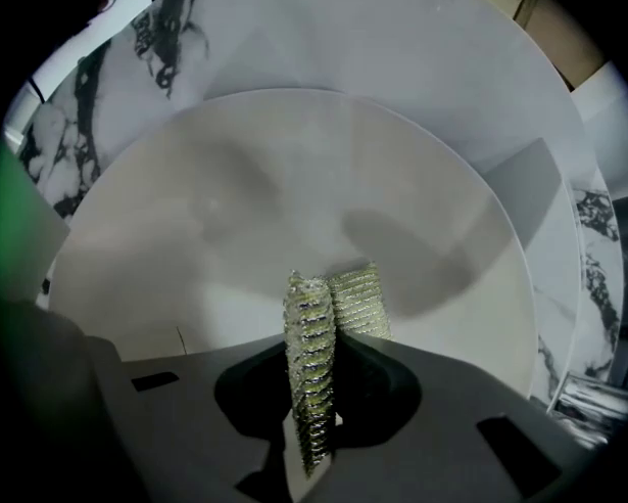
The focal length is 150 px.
Of the spot at column 441, row 229 and the spot at column 365, row 361, the camera is farther from the spot at column 441, row 229.
As far as I can tell, the spot at column 307, row 249 is 4.6 inches from the camera.
The spot at column 431, row 223 has a depth from the camera of 4.0 inches.
In this image, the depth of the spot at column 223, row 236 is roughly 4.5 inches.
The straight-line distance between the spot at column 282, row 265 and the spot at column 441, row 229 is 5.1 inches.
Along the camera's viewing axis, the spot at column 461, row 286 is 3.7 inches out.
In the real scene, the spot at column 431, row 223 and the spot at column 223, row 236 are separated by 6.5 inches, point to point.
